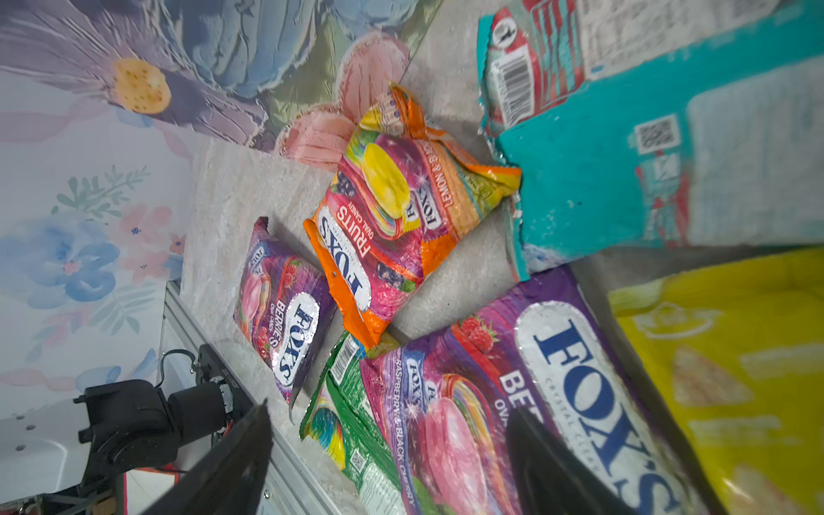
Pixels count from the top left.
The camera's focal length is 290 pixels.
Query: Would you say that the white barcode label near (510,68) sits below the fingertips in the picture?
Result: no
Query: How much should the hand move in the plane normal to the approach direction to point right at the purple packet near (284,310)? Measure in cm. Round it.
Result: left by 10 cm, then down by 8 cm
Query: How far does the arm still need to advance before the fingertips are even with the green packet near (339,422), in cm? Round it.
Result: about 9 cm
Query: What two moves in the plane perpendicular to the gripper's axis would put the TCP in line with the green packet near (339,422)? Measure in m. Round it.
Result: left by 0.04 m, then down by 0.12 m
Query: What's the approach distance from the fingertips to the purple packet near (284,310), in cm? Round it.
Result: about 17 cm
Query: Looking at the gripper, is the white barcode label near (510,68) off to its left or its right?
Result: right
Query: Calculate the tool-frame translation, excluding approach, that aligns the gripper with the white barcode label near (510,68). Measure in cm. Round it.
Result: right by 7 cm, then up by 10 cm
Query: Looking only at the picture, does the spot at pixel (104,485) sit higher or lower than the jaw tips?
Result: lower
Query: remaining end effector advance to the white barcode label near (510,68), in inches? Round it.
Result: about 4 in
